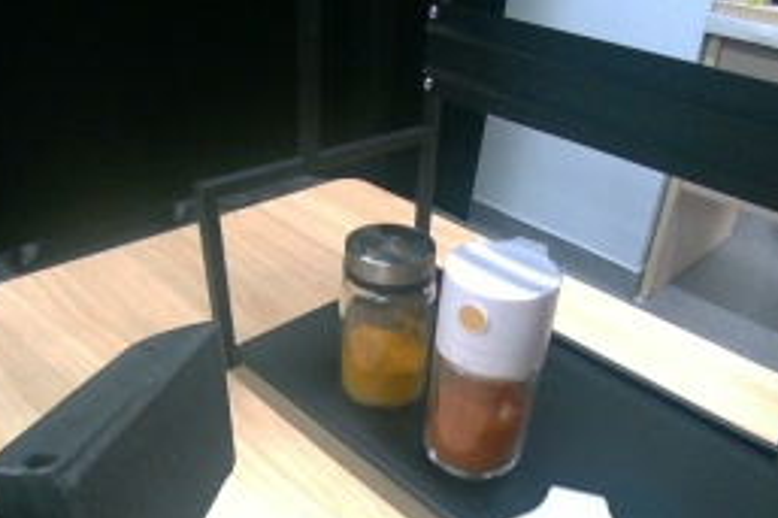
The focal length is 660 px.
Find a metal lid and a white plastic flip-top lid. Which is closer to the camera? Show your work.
Metal lid: pixel (392, 255), depth ≈ 38.1 cm
White plastic flip-top lid: pixel (501, 277), depth ≈ 31.6 cm
Comparison: 31.6 < 38.1
Answer: white plastic flip-top lid
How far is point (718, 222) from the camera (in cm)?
213.7
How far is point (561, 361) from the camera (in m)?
0.493
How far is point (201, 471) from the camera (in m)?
0.083
